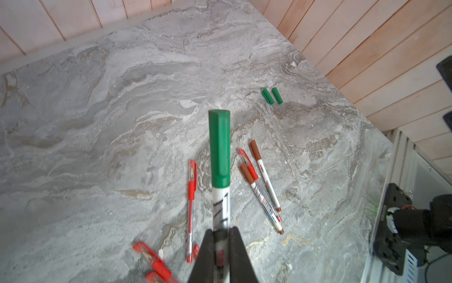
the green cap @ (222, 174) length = 33 mm
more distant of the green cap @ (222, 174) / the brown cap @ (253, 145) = the brown cap
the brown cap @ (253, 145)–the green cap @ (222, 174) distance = 267 mm
